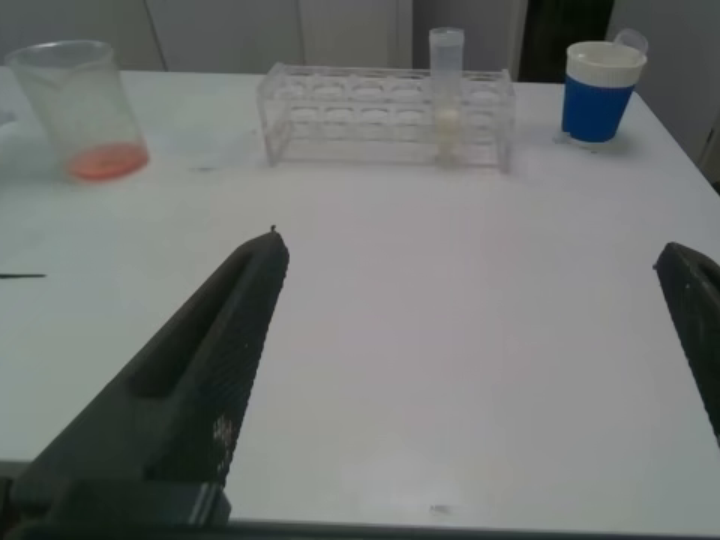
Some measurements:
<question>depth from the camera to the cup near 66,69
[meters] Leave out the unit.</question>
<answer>0.389</answer>
